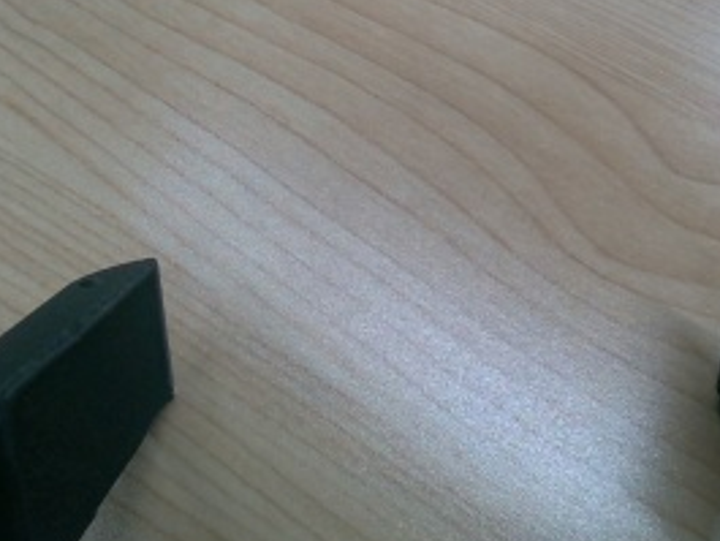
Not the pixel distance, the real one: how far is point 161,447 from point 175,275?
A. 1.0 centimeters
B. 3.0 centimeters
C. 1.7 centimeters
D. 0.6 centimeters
B. 3.0 centimeters
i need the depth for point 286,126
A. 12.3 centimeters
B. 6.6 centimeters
A. 12.3 centimeters
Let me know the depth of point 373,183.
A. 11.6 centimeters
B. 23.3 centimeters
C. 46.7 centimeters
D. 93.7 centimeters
A. 11.6 centimeters
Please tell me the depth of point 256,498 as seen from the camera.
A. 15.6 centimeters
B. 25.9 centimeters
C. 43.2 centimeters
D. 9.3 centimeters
D. 9.3 centimeters
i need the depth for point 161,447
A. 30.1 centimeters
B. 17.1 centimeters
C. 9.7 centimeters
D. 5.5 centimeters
C. 9.7 centimeters
